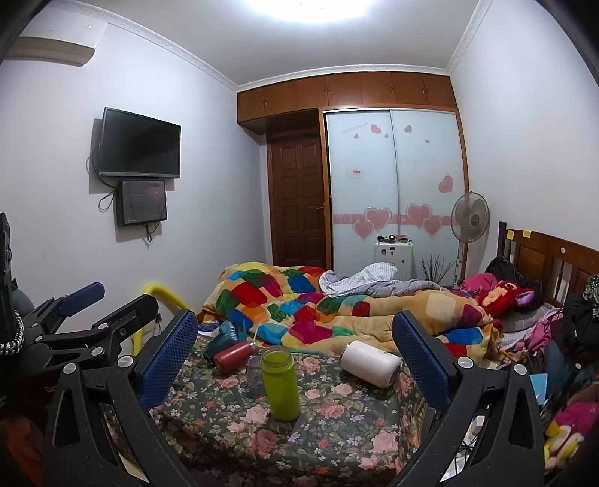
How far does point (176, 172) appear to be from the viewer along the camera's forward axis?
61.03 inches

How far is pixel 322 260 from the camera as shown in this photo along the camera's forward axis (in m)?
3.12

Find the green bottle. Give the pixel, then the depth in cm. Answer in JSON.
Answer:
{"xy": [280, 382], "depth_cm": 35.7}

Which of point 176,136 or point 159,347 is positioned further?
point 176,136

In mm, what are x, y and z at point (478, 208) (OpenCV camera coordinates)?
(1521, -326, 1425)

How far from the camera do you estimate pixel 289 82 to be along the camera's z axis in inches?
85.88

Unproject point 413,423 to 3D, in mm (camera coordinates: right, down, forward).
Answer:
(250, 363, 324)

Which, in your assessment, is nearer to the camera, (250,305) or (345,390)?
(345,390)

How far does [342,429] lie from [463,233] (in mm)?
1816

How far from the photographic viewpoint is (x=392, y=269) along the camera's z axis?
1.30 metres

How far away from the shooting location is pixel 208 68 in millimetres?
1724

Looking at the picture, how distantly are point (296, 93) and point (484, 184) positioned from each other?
7.084 feet

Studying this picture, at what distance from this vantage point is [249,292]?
42.87 inches

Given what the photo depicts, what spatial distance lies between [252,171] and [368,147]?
5.046 feet

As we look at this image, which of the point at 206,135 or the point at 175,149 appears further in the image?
the point at 206,135

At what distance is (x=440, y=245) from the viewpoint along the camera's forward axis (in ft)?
6.67

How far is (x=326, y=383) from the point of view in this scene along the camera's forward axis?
19.28 inches

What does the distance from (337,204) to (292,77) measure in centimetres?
157.6
